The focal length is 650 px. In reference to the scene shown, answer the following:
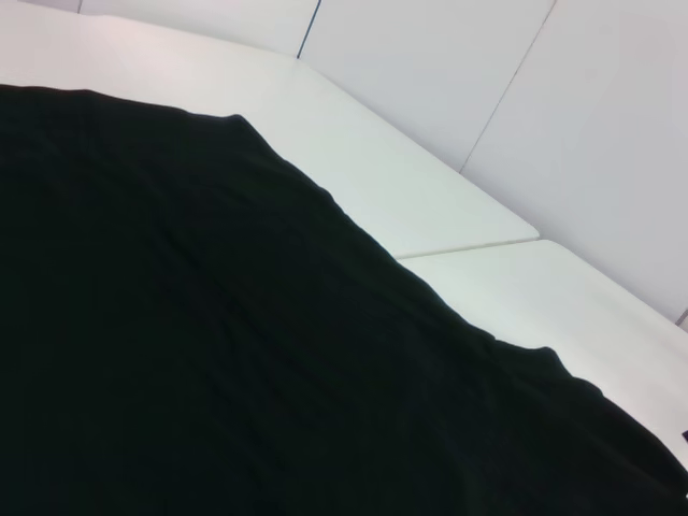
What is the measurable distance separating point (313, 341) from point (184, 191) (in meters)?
0.197

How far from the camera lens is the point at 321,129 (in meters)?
0.913

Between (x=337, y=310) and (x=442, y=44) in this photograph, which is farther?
(x=442, y=44)

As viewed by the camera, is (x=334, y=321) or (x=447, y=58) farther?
(x=447, y=58)

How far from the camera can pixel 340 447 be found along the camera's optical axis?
393mm

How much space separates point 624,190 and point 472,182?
0.740ft

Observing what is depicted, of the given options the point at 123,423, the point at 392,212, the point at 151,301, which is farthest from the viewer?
the point at 392,212

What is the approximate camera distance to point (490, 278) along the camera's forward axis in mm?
723

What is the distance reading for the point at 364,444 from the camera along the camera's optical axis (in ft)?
1.323

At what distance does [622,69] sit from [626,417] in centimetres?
52.2

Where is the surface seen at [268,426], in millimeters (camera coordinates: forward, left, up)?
(383, 40, -96)

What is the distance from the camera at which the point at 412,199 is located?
2.725 feet

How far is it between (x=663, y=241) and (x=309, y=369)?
62.4 cm

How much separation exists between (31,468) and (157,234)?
234 millimetres

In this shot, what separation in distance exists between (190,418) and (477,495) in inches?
7.24

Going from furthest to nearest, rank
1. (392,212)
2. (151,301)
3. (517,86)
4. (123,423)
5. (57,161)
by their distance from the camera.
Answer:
1. (517,86)
2. (392,212)
3. (57,161)
4. (151,301)
5. (123,423)

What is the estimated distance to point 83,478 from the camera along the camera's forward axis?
0.304 meters

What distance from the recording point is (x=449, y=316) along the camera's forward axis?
1.914ft

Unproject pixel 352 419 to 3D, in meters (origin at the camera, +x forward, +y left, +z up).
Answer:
(0.418, -0.010, -0.101)

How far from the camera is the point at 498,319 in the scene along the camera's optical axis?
0.642 meters

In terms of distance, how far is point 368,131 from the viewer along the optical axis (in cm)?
100.4

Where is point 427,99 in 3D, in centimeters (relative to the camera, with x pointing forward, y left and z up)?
(106.1, -14.7, 26.3)

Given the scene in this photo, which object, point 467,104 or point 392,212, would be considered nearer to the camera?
point 392,212
